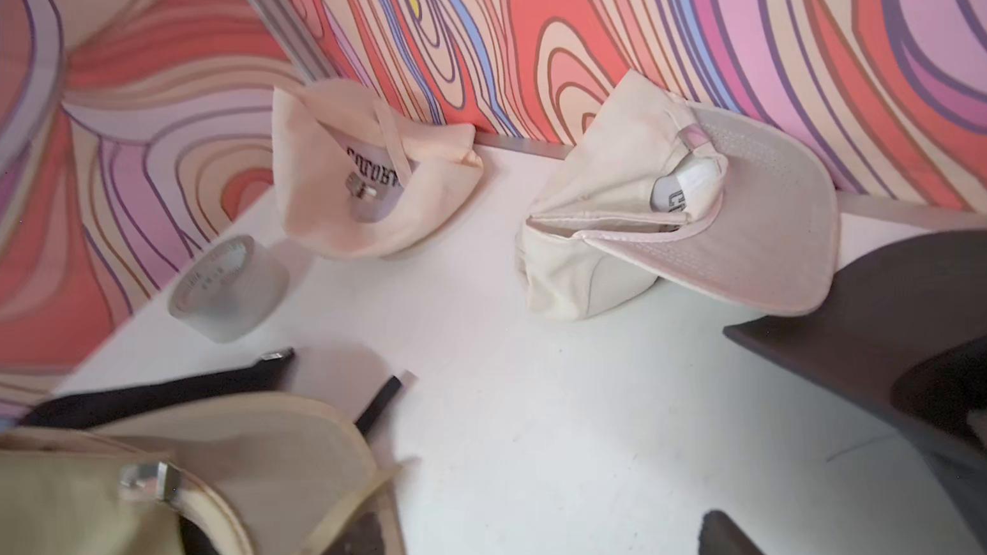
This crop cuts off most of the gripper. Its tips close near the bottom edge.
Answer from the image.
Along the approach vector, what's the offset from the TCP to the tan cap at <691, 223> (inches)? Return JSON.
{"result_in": 8.1}
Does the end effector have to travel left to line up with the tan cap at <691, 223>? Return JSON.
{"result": false}
